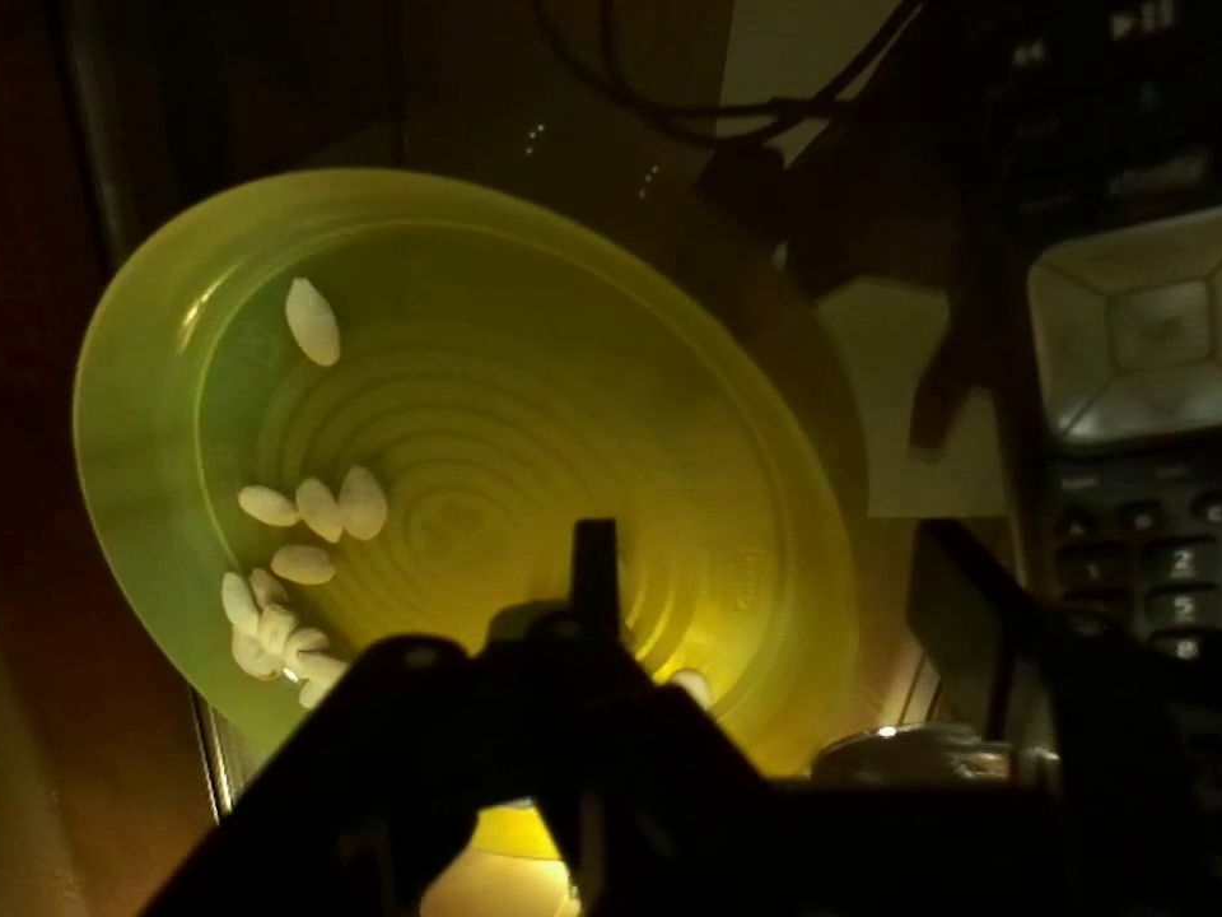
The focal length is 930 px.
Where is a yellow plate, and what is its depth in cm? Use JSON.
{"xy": [540, 392], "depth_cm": 20.0}
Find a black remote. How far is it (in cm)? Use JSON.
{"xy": [1151, 106], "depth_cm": 12.2}
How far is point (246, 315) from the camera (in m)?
0.210
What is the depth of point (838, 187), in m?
0.171
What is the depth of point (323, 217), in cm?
18.7
